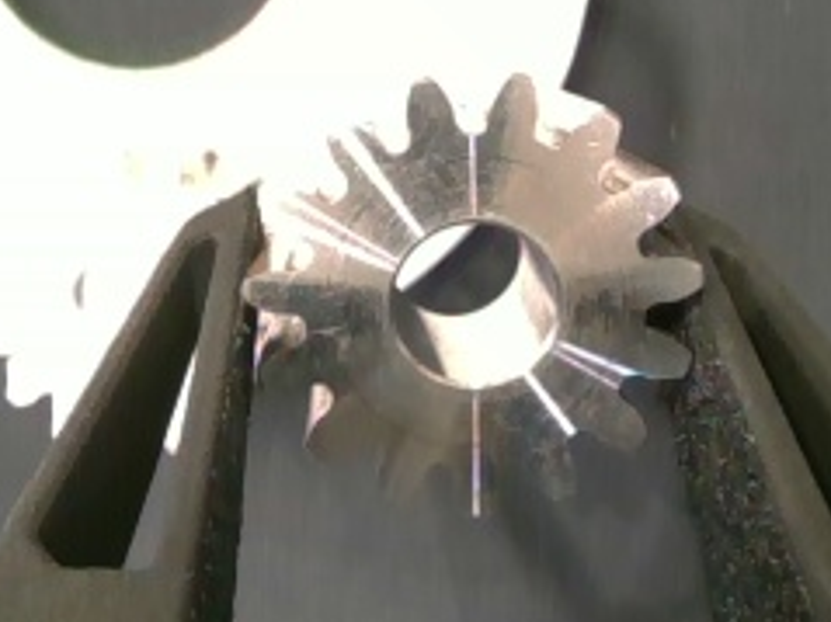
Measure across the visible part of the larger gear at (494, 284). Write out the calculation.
Physical span ≈ 3.7 cm
Edge pixels: (298, 370), (668, 209)
Span in the image = sqrt((668 - 298)^2 + (370 - 209)^2) = 404 px
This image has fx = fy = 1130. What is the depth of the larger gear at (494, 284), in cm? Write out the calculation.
Depth = focal length * physical span / span in the image = 1130 * 3.7 / 404 = 10.3 cm
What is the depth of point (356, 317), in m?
0.104
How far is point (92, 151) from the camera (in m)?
0.171
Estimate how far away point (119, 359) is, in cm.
9.4
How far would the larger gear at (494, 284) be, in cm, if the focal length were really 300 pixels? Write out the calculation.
Depth = focal length * physical span / span in the image = 300 * 3.7 / 404 = 2.7 cm
